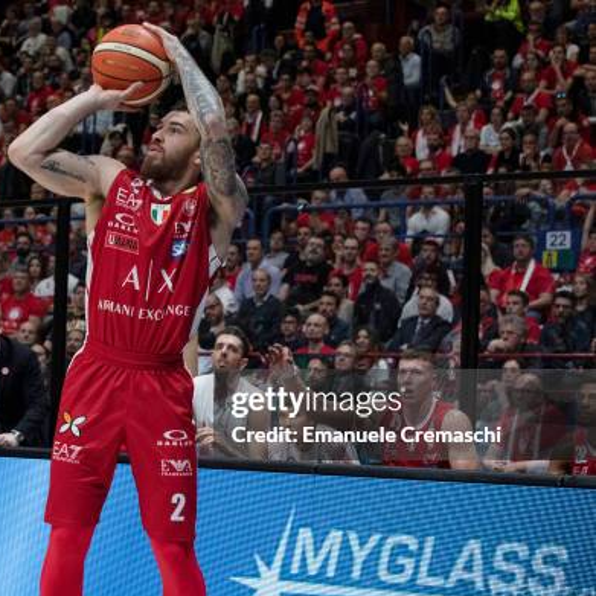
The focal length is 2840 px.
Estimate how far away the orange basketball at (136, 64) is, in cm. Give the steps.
Edge pixels: (90, 66), (172, 66)
Actual size ≈ 29.9 cm
Size in the image = 172 − 90 = 82 px
Distance from the camera = focal length × actual size ÷ size in the image = 2840 × 29.9 ÷ 82 = 1035.6 cm
